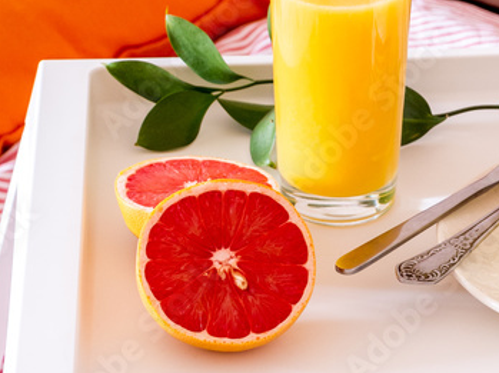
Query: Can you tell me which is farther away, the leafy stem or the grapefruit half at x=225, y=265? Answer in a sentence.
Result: It would be the leafy stem.
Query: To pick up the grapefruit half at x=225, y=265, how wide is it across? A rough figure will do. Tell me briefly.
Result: Close to 3 inches.
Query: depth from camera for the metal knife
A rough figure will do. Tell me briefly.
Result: About 37 inches from the camera.
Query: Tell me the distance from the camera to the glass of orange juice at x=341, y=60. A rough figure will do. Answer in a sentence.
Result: It's about 37 inches away.
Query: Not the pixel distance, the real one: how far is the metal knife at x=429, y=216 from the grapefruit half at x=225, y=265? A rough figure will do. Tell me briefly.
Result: approx 5 inches
